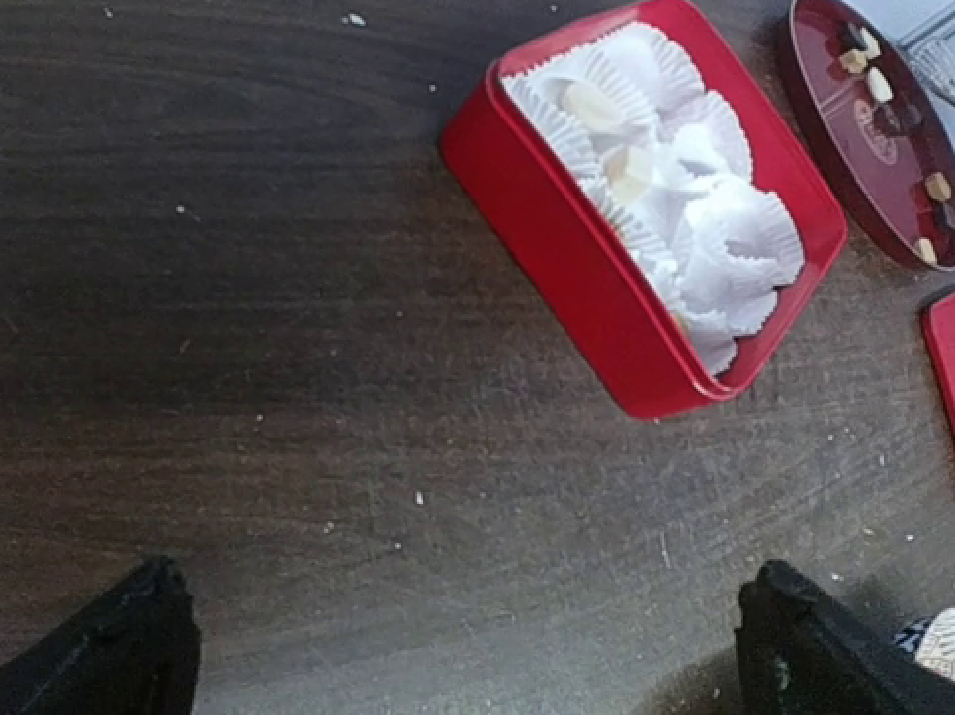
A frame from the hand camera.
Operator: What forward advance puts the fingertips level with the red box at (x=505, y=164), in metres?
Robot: 0.219 m
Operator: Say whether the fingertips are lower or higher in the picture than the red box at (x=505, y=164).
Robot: lower
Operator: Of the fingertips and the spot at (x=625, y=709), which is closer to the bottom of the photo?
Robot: the spot at (x=625, y=709)
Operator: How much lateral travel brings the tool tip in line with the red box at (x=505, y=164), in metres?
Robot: right by 0.016 m
